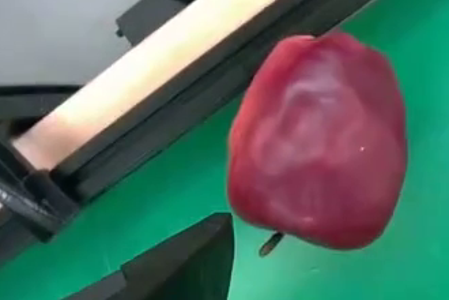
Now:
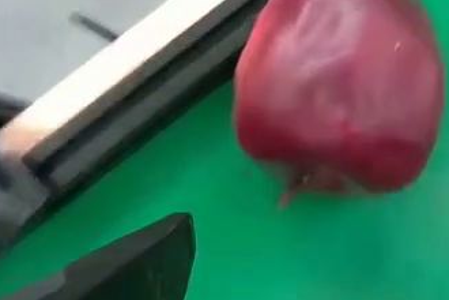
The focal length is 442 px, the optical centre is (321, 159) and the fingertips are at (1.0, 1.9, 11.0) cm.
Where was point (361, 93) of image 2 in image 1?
[326, 190]
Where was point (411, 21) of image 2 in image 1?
[378, 113]
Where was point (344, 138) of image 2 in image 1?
[312, 222]
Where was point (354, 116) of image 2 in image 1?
[320, 208]
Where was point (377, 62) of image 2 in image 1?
[342, 162]
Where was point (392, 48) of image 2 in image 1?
[357, 150]
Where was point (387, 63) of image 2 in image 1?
[351, 163]
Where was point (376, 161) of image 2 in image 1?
[337, 235]
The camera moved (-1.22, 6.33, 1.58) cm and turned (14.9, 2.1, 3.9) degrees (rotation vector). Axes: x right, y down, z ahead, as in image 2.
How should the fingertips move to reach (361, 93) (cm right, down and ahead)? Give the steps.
Match in image 1: (326, 190)
Lens distortion: small
With the camera's turn undone = (326, 190) rotated by (-14.9, -2.1, -3.9) degrees = (316, 310)
Disparity in y = 310 − 93 = 217 px
Pixels from centre = 310 − 159 = 151 px
Depth = (focal length × move down − pixels from centre × move ahead) / disparity = (442 × 6.33 − 151 × 1.58) / 217 = (2797.86 − 238.58) / 217 = 2559.28 / 217 = 11.8 cm
Right of the camera = (x − centre x) × depth / focal length = (361 − 321) × 11.8 / 442 = 1.1 cm
Down from the camera = (y − centre y) × depth / focal length = (93 − 159) × 11.8 / 442 = -1.8 cm
Offset = (right, down, depth) − fingertips = (1.1, -1.8, 11.8) − (1.0, 1.9, 11.0) = (0.1, -3.7, 0.8) cm
If I closed now, would that point be between the fingertips? no
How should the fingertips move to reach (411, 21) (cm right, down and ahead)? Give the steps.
Match in image 1: (378, 113)
Lens distortion: small
With the camera's turn undone = (378, 113) rotated by (-14.9, -2.1, -3.9) degrees = (362, 225)
Disparity in y = 225 − 21 = 204 px
Pixels from centre = 225 − 159 = 66 px
Depth = (focal length × move down − pixels from centre × move ahead) / disparity = (442 × 6.33 − 66 × 1.58) / 204 = (2797.86 − 104.28) / 204 = 2693.58 / 204 = 13.2 cm
Right of the camera = (x − centre x) × depth / focal length = (411 − 321) × 13.2 / 442 = 2.7 cm
Down from the camera = (y − centre y) × depth / focal length = (21 − 159) × 13.2 / 442 = -4.1 cm
Offset = (right, down, depth) − fingertips = (2.7, -4.1, 13.2) − (1.0, 1.9, 11.0) = (1.7, -6.0, 2.2) cm
If I closed now, would that point be between the fingertips? no
